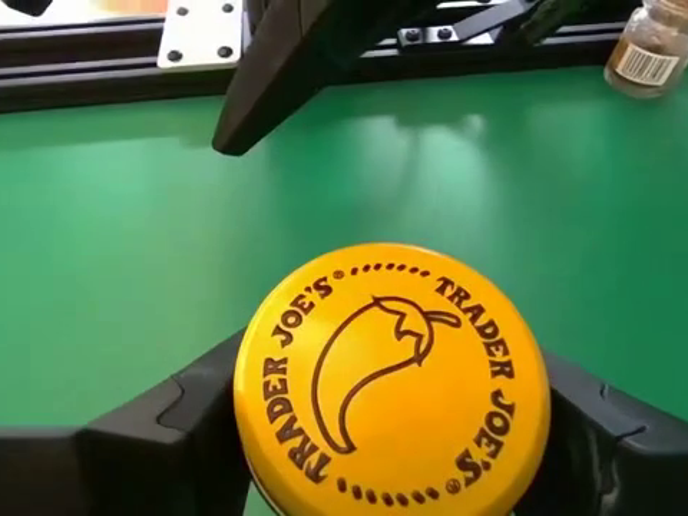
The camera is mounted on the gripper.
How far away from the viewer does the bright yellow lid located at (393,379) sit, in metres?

0.069 metres

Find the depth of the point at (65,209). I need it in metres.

0.229 metres

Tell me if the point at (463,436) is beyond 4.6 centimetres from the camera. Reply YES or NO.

YES

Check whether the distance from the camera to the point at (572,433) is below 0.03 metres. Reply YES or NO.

NO

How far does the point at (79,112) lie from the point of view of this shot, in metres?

0.275 metres

